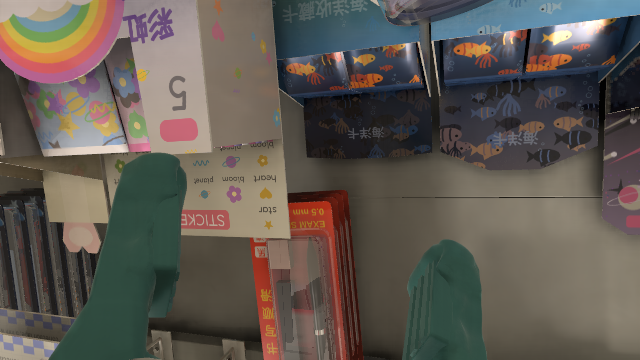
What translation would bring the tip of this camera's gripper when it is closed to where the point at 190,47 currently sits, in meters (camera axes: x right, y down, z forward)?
(-0.055, -0.074, 0.058)

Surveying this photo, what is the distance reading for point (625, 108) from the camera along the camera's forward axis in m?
0.278

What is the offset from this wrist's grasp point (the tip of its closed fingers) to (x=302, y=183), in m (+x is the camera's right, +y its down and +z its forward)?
(-0.015, -0.010, 0.303)

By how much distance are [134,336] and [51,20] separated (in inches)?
8.01

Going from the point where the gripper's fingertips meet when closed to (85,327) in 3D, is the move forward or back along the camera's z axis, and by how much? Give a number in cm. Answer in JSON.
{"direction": "back", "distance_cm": 5.7}

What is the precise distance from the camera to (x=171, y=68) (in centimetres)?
18.5

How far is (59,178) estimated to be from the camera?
1.081 feet

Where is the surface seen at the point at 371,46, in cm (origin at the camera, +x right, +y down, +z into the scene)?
(3.3, -8.6, 25.6)

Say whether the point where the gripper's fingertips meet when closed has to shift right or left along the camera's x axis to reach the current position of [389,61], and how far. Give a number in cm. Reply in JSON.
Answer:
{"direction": "right", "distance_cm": 5.6}

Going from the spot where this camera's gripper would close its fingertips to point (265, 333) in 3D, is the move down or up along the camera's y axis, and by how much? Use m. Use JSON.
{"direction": "down", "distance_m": 0.120}

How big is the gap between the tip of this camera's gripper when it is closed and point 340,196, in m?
0.225

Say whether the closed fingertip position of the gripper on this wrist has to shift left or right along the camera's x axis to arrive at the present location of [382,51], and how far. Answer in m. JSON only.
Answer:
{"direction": "right", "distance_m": 0.050}

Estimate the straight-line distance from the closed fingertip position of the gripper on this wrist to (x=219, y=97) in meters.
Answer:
0.099

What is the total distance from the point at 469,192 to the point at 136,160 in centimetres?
32.9

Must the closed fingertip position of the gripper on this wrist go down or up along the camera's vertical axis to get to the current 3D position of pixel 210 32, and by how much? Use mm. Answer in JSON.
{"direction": "up", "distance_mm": 83}

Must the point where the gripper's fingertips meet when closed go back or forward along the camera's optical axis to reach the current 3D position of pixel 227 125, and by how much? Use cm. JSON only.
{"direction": "forward", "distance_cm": 7.6}

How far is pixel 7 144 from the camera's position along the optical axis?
24.3cm

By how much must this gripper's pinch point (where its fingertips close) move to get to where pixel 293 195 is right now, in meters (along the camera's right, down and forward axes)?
(-0.021, 0.001, 0.257)

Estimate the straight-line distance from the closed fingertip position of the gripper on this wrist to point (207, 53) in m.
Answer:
0.106

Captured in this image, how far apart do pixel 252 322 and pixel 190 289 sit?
9.0 centimetres
